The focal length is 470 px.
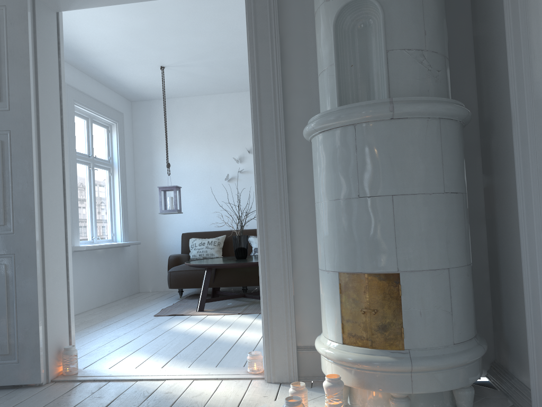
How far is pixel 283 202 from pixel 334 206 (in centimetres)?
54

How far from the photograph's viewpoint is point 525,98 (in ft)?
5.75

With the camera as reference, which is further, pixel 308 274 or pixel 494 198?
pixel 308 274

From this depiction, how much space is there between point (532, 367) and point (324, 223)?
3.29 feet

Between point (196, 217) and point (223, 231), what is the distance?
20.5 inches

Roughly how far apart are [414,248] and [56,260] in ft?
7.08

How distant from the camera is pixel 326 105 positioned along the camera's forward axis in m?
2.20

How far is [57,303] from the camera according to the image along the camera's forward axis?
9.48 feet

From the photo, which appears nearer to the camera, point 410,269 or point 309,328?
point 410,269

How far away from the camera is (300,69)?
8.62 ft

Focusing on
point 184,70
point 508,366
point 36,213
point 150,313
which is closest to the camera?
point 508,366

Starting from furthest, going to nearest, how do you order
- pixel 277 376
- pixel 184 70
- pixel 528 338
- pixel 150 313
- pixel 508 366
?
pixel 184 70 > pixel 150 313 > pixel 277 376 > pixel 508 366 > pixel 528 338

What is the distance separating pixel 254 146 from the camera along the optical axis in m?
2.60

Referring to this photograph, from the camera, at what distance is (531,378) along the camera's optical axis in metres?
1.84

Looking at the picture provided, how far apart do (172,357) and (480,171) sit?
2.25 meters

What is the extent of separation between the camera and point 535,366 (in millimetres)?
1804

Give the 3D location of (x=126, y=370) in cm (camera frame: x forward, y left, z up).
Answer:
(290, 90, -98)

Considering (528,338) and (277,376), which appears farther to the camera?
(277,376)

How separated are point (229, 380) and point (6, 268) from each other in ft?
4.72

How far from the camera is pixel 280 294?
2559 mm

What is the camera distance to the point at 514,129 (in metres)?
1.87

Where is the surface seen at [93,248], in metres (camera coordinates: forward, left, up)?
(5.17, 1.95, -0.40)

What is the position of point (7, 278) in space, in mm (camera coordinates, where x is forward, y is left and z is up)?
(2709, 1523, -383)
